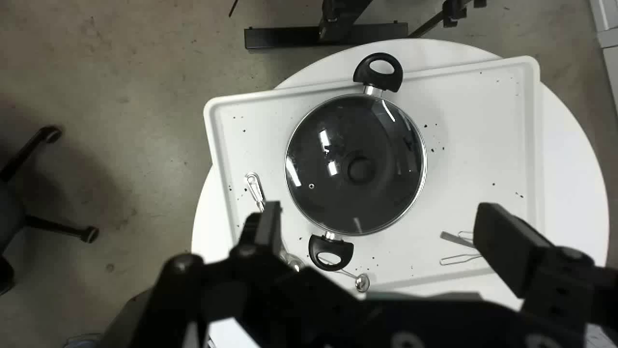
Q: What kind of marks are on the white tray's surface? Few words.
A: Small scattered dark specks
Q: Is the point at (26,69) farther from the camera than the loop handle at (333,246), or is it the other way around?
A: The point at (26,69)
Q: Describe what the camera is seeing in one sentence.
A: A top-down view of a lidded pot with black handles on a white tray with some metal utensils, set on a round white table with the dark gripper at the bottom of the frame.
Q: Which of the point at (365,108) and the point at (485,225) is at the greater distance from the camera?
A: The point at (365,108)
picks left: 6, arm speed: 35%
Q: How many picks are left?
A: There are 6 picks left.
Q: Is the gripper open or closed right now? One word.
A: Open
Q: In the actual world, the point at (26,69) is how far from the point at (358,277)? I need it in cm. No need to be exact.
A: 156cm
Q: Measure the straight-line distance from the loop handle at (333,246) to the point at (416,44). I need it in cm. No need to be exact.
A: 43cm
